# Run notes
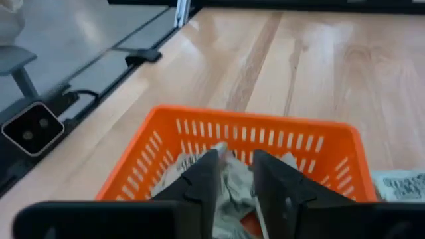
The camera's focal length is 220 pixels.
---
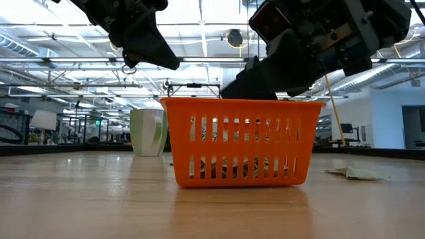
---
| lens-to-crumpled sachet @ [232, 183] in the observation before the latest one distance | 7 inches |
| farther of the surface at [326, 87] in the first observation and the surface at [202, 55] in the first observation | the surface at [202, 55] in the first observation |
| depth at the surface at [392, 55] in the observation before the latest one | 12 inches |
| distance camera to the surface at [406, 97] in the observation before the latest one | 9 inches |
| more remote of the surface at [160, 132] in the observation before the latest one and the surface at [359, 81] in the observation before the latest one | the surface at [359, 81] in the observation before the latest one |
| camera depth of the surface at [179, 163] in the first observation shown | 7 inches |
